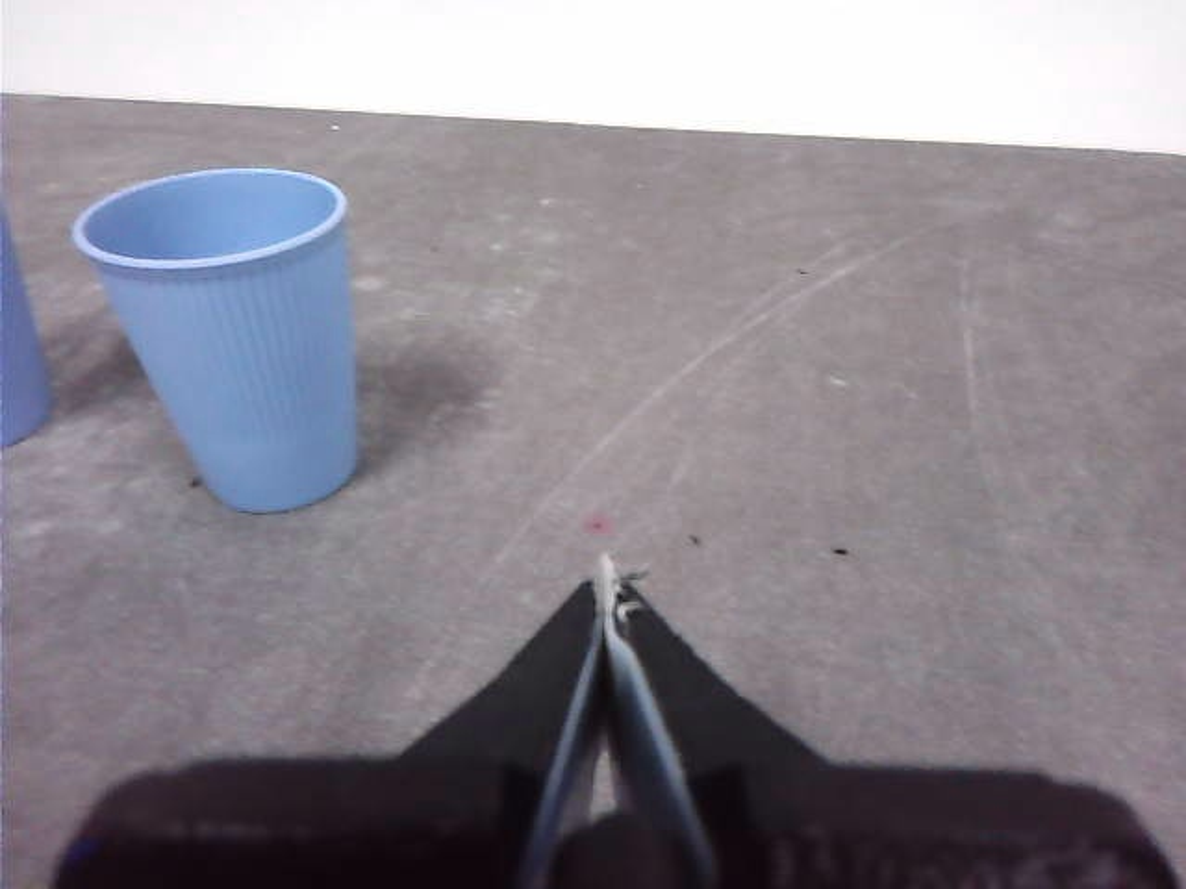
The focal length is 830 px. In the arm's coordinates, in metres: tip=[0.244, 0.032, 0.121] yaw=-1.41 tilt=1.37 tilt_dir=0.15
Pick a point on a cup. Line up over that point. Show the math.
Cup: pixel (219, 263)
Where the gripper would land: below the picture
Offset right in the picture ≈ -0.113 m
Offset up in the picture ≈ 0.135 m
Picture right, in the arm's axes = (cos(yaw), sin(yaw)) = (cos(-1.41), sin(-1.41)) = (0.160, -0.987)
Picture up, in the arm's axes = (-sin(yaw), cos(yaw)) = (0.987, 0.160)
Move = offset right × picture right + offset up × picture up = -0.113 × (0.160, -0.987) + 0.135 × (0.987, 0.160) = (0.115, 0.133) m
New position = tip + move = (0.244, 0.032) + (0.115, 0.133) = (0.359, 0.165) m
Distance to move = √(0.115² + 0.133²) = 0.176 m
Lined up to begin with (within 0.02 m)? 0.176 ≥ 0.02, so no
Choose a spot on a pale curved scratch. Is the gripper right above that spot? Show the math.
Pale curved scratch: pixel (792, 300)
Where the gripper would land: below the picture
Offset right in the picture ≈ 0.106 m
Offset up in the picture ≈ 0.331 m
Picture right, in the arm's axes = (cos(yaw), sin(yaw)) = (cos(-1.41), sin(-1.41)) = (0.160, -0.987)
Picture up, in the arm's axes = (-sin(yaw), cos(yaw)) = (0.987, 0.160)
Move = offset right × picture right + offset up × picture up = 0.106 × (0.160, -0.987) + 0.331 × (0.987, 0.160) = (0.344, -0.052) m
New position = tip + move = (0.244, 0.032) + (0.344, -0.052) = (0.588, -0.020) m
Distance to move = √(0.344² + (-0.052)²) = 0.348 m
Lined up (within 0.02 m)? 0.348 ≥ 0.02, so no
